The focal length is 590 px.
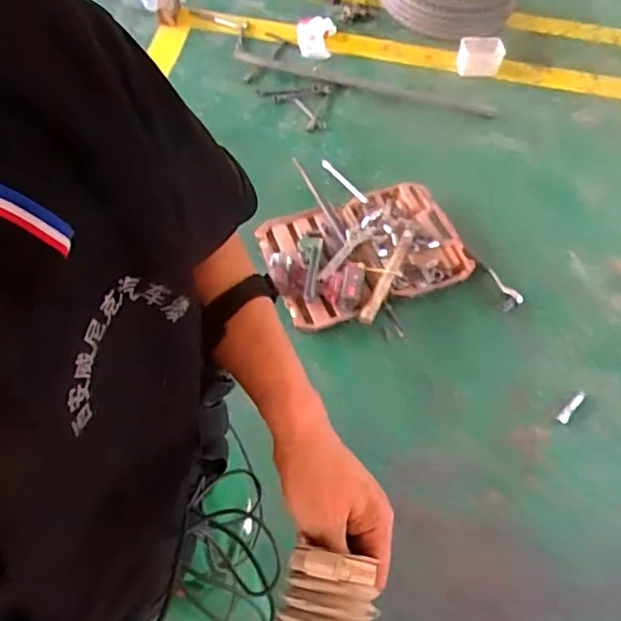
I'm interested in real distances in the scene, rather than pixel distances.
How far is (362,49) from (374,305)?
3.523 ft

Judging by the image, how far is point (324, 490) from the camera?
0.39 metres

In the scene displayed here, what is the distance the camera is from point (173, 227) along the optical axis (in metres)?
0.34

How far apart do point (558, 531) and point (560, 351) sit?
1.592 feet

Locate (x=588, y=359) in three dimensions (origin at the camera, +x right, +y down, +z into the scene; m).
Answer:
(0.769, 0.135, 1.641)

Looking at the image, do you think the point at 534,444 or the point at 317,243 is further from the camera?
the point at 317,243

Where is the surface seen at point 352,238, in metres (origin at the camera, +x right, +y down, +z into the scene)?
(0.122, -0.211, 1.730)

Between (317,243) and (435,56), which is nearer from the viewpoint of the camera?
(317,243)

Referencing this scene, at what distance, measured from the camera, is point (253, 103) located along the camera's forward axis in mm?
1998

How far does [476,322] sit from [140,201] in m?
1.49

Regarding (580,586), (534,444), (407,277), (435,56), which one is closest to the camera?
(580,586)

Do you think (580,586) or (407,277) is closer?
(580,586)

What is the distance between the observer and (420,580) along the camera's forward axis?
1351 millimetres

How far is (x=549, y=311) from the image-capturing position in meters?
1.70

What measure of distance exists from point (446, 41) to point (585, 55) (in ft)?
1.84

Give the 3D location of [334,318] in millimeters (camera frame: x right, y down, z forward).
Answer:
(66, 22, 1621)

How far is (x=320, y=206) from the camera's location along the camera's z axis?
180.6 centimetres

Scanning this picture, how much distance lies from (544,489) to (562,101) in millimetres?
1362

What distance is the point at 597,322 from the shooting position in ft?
5.51

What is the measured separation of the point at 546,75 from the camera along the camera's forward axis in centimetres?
210.6

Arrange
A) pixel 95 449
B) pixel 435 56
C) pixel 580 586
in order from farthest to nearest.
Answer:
pixel 435 56, pixel 580 586, pixel 95 449

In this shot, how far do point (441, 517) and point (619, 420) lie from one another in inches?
21.94

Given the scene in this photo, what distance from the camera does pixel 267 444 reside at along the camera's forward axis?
0.92 metres
